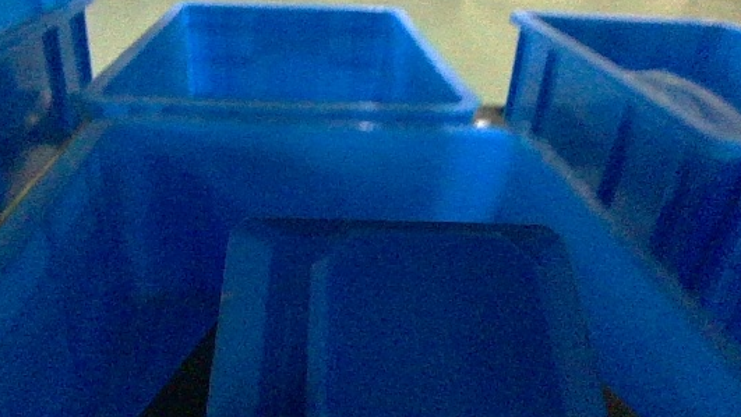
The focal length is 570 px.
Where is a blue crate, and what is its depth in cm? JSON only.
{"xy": [239, 71], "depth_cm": 82.4}
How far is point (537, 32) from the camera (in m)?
0.729
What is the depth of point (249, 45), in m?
0.807
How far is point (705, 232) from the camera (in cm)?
44.3
